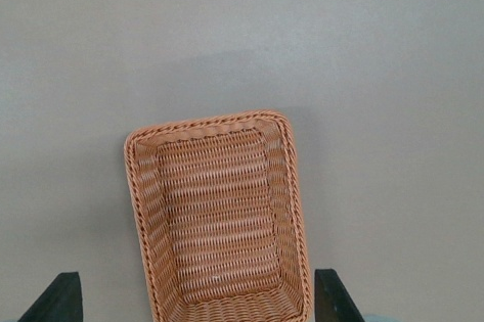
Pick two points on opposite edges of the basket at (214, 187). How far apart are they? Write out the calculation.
True span ≈ 23.6 cm
Edges: (139, 238), (301, 215)
Apparent span = √((301 − 139)² + (238 − 215)²) = 164 px
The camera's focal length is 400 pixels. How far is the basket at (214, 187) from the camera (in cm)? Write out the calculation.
Distance = focal length × true span ÷ apparent span = 400 × 23.6 ÷ 164 = 57.6 cm
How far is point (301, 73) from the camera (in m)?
0.610
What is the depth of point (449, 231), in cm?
63.9
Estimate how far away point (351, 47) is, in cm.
60.6
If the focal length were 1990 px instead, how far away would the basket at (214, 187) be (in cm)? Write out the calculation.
Distance = focal length × true span ÷ apparent span = 1990 × 23.6 ÷ 164 = 286.4 cm
